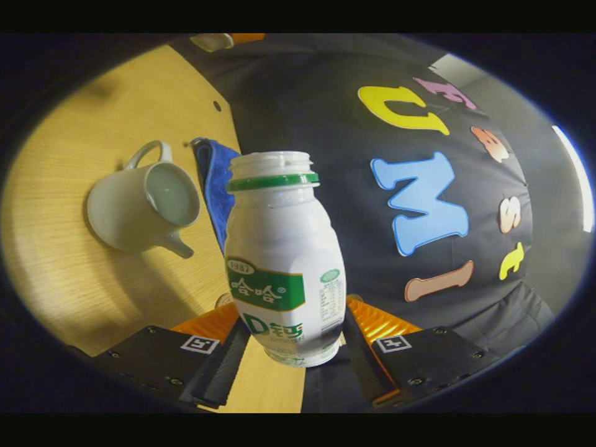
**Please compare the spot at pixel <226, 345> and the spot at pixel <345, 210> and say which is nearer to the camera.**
spot at pixel <226, 345>

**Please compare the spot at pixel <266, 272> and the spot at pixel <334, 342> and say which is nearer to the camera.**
spot at pixel <266, 272>

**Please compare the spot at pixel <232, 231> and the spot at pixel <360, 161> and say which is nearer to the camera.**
spot at pixel <232, 231>

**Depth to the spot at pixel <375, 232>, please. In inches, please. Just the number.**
20.0

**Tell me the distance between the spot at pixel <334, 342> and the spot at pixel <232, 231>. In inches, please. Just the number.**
4.3

